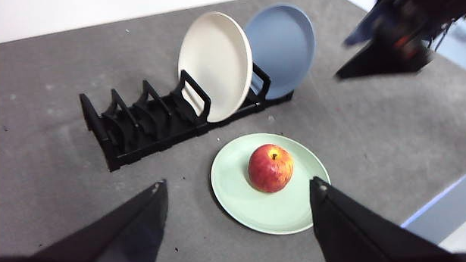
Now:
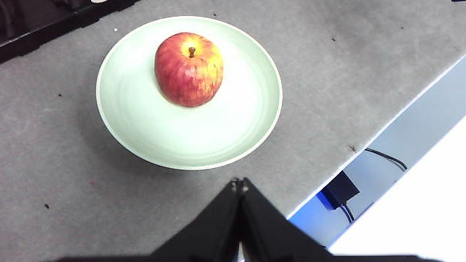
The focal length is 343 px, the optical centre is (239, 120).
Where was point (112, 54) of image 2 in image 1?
[220, 154]
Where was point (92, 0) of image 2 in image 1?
[208, 120]
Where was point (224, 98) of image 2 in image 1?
[290, 189]
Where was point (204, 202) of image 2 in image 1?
[278, 259]
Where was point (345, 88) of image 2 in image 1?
[376, 191]
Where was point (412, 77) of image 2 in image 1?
[426, 187]
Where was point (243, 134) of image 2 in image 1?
[304, 215]
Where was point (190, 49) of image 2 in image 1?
[273, 154]
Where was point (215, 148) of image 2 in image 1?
[285, 222]
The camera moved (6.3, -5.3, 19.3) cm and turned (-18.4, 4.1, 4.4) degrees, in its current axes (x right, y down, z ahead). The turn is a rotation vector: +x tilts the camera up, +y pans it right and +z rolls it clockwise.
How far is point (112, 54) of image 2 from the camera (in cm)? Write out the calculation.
Same point in image 1: (220, 154)
Lens distortion: small
With the camera's turn undone = (220, 154) rotated by (18.4, -4.1, -4.4) degrees = (193, 45)
Disparity in x = 193 - 112 = 81 px
Pixels from centre = 193 - 239 = -46 px
Depth = (focal length * move right - pixels from centre * move ahead) / disparity = (343 * 6.3 - (-46) * 19.3) / 81 = (2160.9 - (-887.8)) / 81 = 3048.7 / 81 = 37.6 cm
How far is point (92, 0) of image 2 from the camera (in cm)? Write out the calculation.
Same point in image 1: (208, 120)
Lens distortion: small
With the camera's turn undone = (208, 120) rotated by (18.4, -4.1, -4.4) degrees = (176, 9)
Disparity in x = 176 - 92 = 84 px
Pixels from centre = 176 - 239 = -63 px
Depth = (focal length * move right - pixels from centre * move ahead) / disparity = (343 * 6.3 - (-63) * 19.3) / 84 = (2160.9 - (-1215.9)) / 84 = 3376.8 / 84 = 40.2 cm
